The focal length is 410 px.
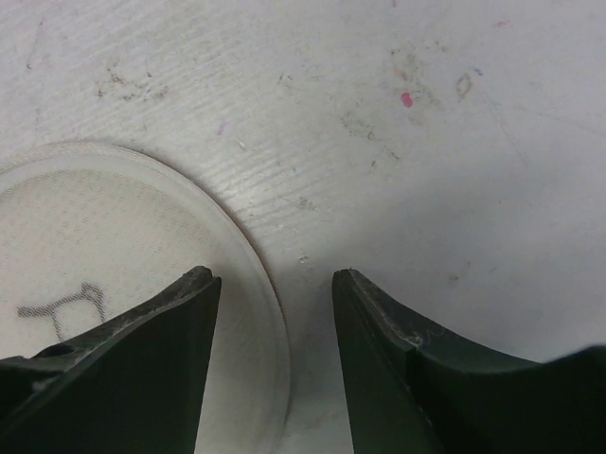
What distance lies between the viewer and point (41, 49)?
0.518 ft

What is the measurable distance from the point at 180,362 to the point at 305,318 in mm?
62

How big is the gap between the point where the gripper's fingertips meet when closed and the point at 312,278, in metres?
0.015

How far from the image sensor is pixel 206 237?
0.154 metres

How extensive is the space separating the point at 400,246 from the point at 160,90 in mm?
108

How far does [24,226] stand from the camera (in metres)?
0.159

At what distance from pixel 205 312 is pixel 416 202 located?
0.270 ft

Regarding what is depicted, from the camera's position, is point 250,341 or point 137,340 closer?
point 137,340

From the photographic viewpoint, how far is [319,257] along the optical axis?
152mm

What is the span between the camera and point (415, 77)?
5.84 inches

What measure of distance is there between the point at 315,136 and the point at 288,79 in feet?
0.077

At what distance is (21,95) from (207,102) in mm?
78

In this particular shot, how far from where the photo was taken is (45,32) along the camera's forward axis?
0.158 m

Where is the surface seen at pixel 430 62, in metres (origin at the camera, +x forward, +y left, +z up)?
(0.148, -0.045, 0.058)

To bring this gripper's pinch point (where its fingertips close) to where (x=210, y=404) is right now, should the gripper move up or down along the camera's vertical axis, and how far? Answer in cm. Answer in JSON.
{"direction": "down", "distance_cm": 5.0}

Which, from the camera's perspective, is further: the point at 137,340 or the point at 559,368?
the point at 137,340

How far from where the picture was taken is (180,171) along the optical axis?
15.5 cm

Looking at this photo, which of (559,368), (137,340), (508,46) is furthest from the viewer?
(508,46)

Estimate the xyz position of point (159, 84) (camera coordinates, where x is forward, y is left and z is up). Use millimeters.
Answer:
(155, 55, 55)

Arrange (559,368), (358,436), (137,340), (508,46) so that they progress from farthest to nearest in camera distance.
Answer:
(508,46) > (358,436) > (137,340) > (559,368)

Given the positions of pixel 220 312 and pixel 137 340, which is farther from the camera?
pixel 220 312

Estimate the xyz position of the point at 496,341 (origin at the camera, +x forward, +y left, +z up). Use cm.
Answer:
(14.8, -6.8, -4.1)

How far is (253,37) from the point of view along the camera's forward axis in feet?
0.499

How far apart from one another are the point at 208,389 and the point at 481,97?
5.76 inches

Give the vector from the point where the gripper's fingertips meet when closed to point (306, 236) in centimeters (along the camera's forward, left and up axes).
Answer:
(0.3, -1.2, 1.4)

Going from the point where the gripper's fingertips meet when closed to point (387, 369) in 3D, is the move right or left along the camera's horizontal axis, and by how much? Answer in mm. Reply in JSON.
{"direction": "right", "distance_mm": 27}

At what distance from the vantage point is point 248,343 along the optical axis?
0.154 m
